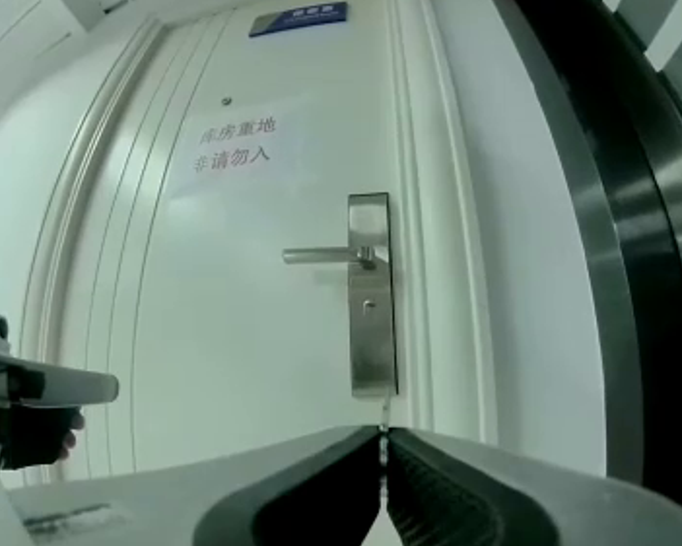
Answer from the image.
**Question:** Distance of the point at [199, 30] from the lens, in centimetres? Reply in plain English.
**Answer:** The point at [199, 30] appears at a camera distance of 83.0 cm.

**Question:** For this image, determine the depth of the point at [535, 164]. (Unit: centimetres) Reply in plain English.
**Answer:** The depth of the point at [535, 164] is 42.7 cm.

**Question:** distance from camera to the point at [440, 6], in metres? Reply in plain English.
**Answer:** The estimated depth of the point at [440, 6] from the camera is 0.598 m.

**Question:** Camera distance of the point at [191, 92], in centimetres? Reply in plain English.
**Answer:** In camera coordinates, the point at [191, 92] has a depth of 71.1 cm.

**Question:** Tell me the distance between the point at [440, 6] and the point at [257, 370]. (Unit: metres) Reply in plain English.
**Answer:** The point at [440, 6] and the point at [257, 370] are 0.966 m apart.

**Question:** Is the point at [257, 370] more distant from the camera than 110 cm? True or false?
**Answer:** false

